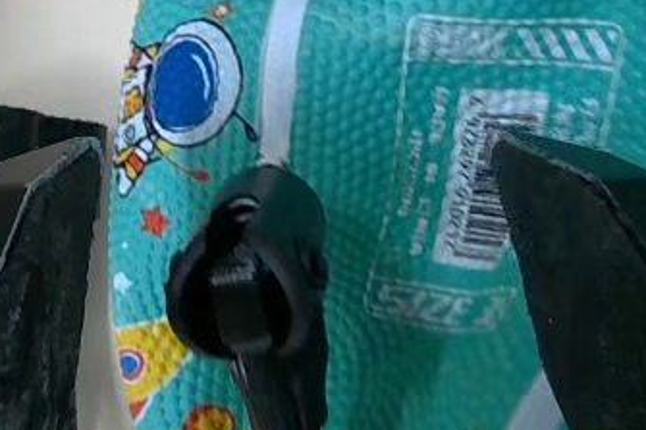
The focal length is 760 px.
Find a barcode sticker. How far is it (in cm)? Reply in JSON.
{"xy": [469, 241], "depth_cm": 11.8}
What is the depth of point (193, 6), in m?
0.141
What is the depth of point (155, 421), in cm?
13.2
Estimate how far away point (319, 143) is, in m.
0.126
